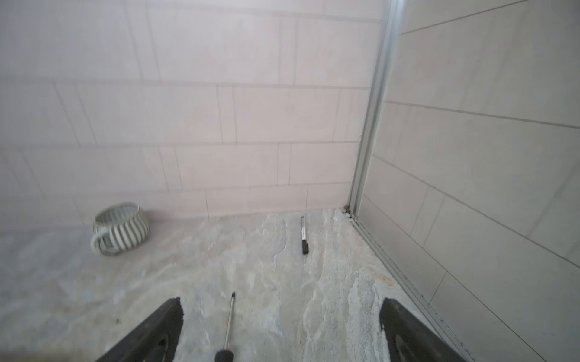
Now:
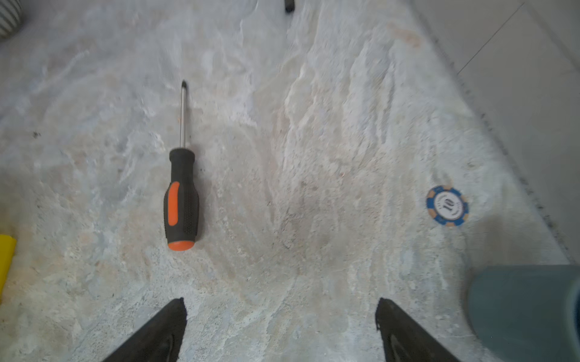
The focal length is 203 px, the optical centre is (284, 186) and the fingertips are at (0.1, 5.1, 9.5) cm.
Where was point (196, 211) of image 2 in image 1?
out of view
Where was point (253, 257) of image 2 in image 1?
out of view
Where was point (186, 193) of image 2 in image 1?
out of view
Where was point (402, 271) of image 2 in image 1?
out of view
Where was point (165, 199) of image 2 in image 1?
out of view
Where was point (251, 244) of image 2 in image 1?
out of view
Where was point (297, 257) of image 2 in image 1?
out of view
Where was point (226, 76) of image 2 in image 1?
[262, 291]
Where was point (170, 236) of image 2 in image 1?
out of view
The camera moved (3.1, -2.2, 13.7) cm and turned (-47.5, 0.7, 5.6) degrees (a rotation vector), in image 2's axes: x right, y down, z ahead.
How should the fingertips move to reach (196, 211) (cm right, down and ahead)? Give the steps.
Same point in image 1: out of view, so can't triangulate
Estimated depth ~ 19.5 cm
Right of the camera = (x - centre x) * depth / focal length = (196 - 284) * 19.5 / 203 = -8.5 cm
Down from the camera = (y - centre y) * depth / focal length = (211 - 186) * 19.5 / 203 = 2.4 cm
Offset = (right, down, depth) - fingertips = (-8.5, 2.4, 19.5) - (0.1, 5.1, 9.5) = (-8.6, -2.7, 10.0) cm
Between the fingers? no
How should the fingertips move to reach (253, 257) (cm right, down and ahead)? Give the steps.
Same point in image 1: out of view, so can't triangulate
Estimated depth ~ 19.7 cm
Right of the camera ~ -3.0 cm
Down from the camera ~ 6.4 cm
Offset = (right, down, depth) - fingertips = (-3.0, 6.4, 19.7) - (0.1, 5.1, 9.5) = (-3.1, 1.3, 10.2) cm
Between the fingers? no
